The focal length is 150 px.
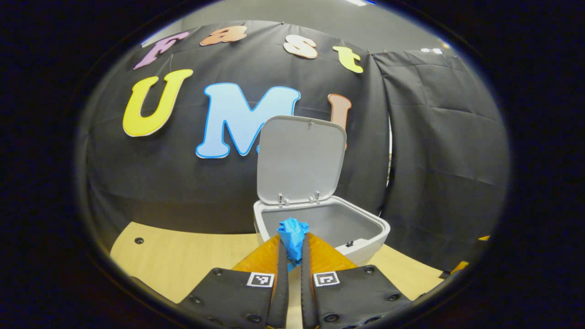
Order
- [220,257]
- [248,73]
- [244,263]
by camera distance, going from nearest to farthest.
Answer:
[244,263] < [220,257] < [248,73]

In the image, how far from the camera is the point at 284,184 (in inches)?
12.41

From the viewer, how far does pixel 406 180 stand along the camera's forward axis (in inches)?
25.54

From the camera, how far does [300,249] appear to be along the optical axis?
4.08 inches

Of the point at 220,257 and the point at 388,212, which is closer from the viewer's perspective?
the point at 220,257

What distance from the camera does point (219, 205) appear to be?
521mm

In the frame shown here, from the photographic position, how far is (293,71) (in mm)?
545

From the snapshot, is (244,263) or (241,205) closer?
(244,263)

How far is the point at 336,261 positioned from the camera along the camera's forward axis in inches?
3.05

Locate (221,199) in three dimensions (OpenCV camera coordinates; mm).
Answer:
(-275, 137, 524)

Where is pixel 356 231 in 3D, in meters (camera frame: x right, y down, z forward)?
(0.139, 0.149, 0.264)

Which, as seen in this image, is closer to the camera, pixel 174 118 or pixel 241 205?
pixel 174 118

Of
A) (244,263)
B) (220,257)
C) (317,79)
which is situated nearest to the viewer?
(244,263)

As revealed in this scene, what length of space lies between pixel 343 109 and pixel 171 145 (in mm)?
807

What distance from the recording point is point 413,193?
58.7 centimetres

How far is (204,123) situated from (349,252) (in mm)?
584

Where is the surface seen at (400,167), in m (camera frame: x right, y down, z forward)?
(0.652, -0.015, 0.699)

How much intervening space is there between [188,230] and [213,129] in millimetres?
488

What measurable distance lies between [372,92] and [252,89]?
813 mm

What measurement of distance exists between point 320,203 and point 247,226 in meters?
0.411

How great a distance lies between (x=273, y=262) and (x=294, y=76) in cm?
74.2

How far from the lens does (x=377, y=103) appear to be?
76.7 cm

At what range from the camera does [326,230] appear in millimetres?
350
